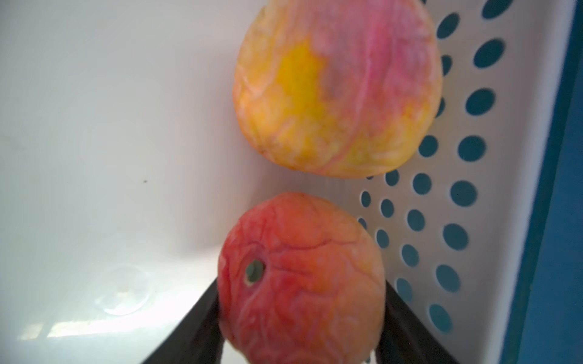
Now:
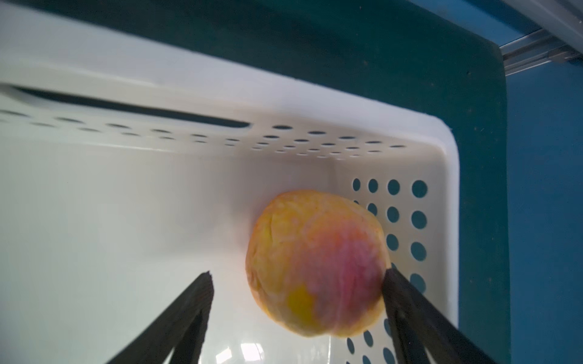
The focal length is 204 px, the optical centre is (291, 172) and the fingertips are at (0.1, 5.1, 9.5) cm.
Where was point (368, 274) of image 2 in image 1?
[411, 55]
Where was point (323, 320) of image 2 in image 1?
[335, 106]
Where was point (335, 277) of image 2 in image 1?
[358, 40]
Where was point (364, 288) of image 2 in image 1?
[402, 74]
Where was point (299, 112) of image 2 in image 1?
out of view
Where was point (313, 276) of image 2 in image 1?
[323, 28]
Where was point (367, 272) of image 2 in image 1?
[410, 51]
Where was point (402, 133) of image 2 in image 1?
out of view
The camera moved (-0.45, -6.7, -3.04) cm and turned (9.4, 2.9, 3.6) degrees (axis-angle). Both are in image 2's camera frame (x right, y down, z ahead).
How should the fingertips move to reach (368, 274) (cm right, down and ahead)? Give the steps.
In image 1: (411, 55)
Lens distortion: small
With the camera's turn undone = (411, 55) rotated by (-9.4, -2.9, -3.6) degrees = (383, 92)
Disparity in y = 92 - 274 = -182 px
Pixels from centre = 92 - 172 = -80 px
Depth = (focal length * move down - pixels from centre * move ahead) / disparity = (204 * (-6.7) - (-80) * (-3.04)) / (-182) = (-1366.8 - 243.2) / (-182) = -1610 / (-182) = 8.8 cm
Right of the camera ≈ 3.4 cm
Down from the camera ≈ 4.1 cm
From the fingertips = (right, down, depth) - fingertips = (3.4, 4.1, 8.8) - (0.1, 5.1, 9.5) = (3.3, -1.0, -0.7) cm
Would the fingertips close on that exact spot? maybe
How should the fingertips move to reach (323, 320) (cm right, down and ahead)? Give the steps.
In image 1: (335, 106)
Lens distortion: small
With the camera's turn undone = (335, 106) rotated by (-9.4, -2.9, -3.6) degrees = (320, 140)
Disparity in y = 140 - 320 = -180 px
Pixels from centre = 140 - 172 = -32 px
Depth = (focal length * move down - pixels from centre * move ahead) / disparity = (204 * (-6.7) - (-32) * (-3.04)) / (-180) = (-1366.8 - 97.28) / (-180) = -1464.08 / (-180) = 8.1 cm
Right of the camera ≈ 1.3 cm
Down from the camera ≈ 5.5 cm
From the fingertips = (right, down, depth) - fingertips = (1.3, 5.5, 8.1) - (0.1, 5.1, 9.5) = (1.2, 0.4, -1.4) cm
Would the fingertips close on that exact spot? yes
